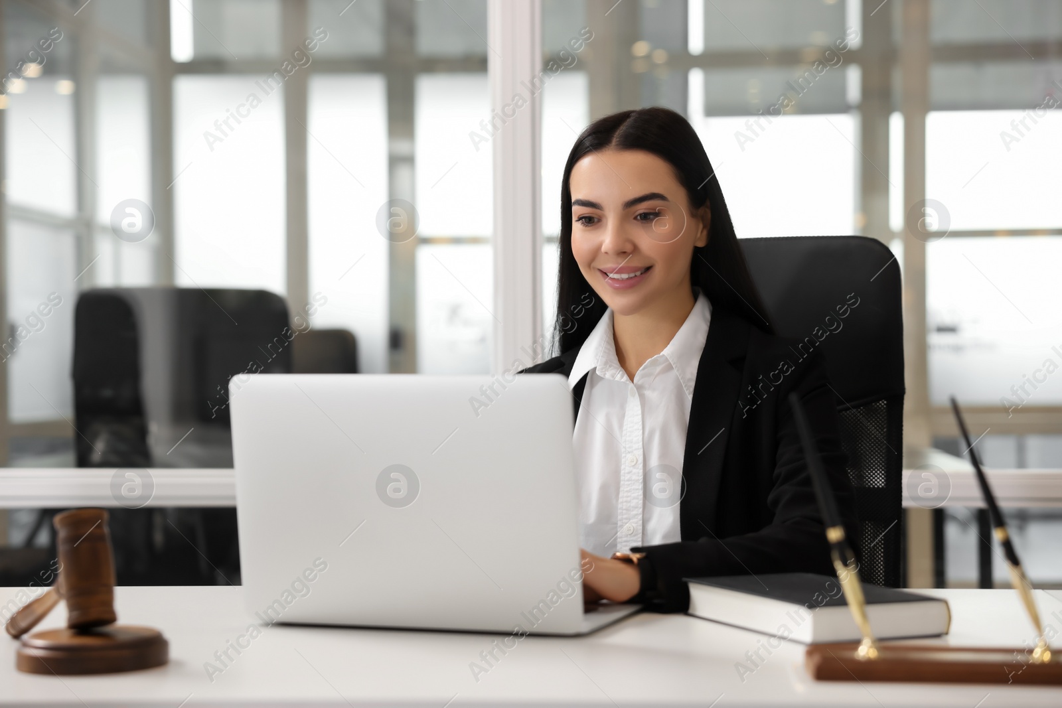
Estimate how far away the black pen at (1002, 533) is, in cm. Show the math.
Edges: (955, 399), (1037, 663)
Actual size parallel to the image plane ≈ 25.2 cm
Size in pixels = √((1037 − 955)² + (663 − 399)²) = 276 px
Focal length ≈ 940 px
Depth = focal length × actual size / size in pixels = 940 × 25.2 / 276 = 85.8 cm
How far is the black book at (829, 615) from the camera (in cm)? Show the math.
Edges: (687, 610), (949, 610)
Actual size parallel to the image plane ≈ 26.7 cm
Size in pixels = 949 − 687 = 262 px
Depth = focal length × actual size / size in pixels = 940 × 26.7 / 262 = 95.8 cm
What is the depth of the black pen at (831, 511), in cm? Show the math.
Edges: (794, 392), (864, 660)
Actual size parallel to the image plane ≈ 24.7 cm
Size in pixels = √((864 − 794)² + (660 − 392)²) = 277 px
Depth = focal length × actual size / size in pixels = 940 × 24.7 / 277 = 83.8 cm
